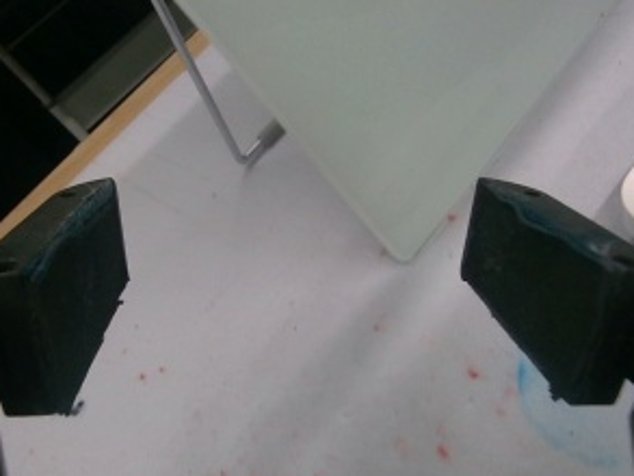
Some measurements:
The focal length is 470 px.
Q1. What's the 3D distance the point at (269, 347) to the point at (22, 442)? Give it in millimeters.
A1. Approx. 146 mm.

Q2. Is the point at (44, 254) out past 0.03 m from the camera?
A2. Yes.

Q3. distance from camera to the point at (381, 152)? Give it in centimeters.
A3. Approx. 19.3 cm.

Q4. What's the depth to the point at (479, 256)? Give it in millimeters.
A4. Approx. 106 mm.

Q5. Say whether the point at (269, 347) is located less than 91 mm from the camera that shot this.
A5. No.

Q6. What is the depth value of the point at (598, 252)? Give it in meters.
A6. Approx. 0.079 m.

